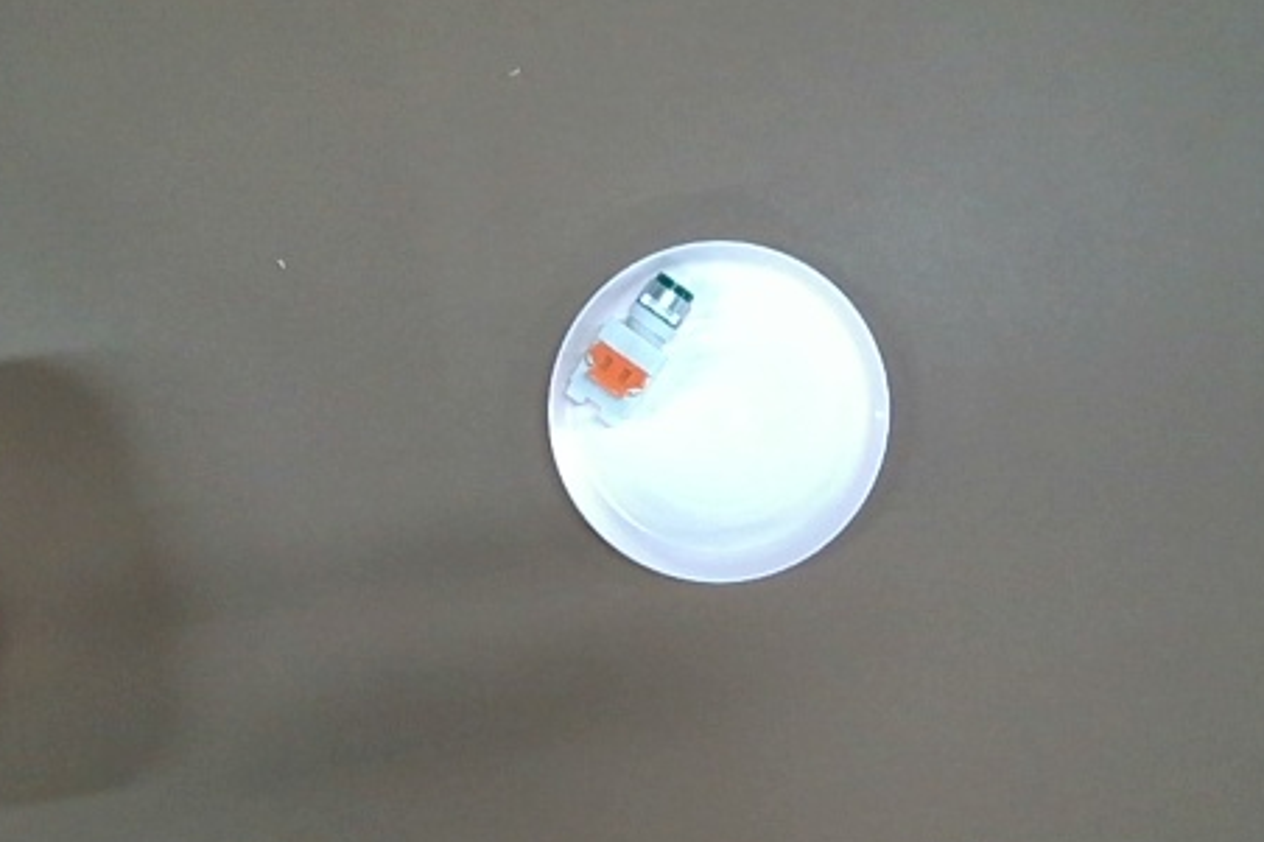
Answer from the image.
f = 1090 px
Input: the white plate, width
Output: 7.3 in.
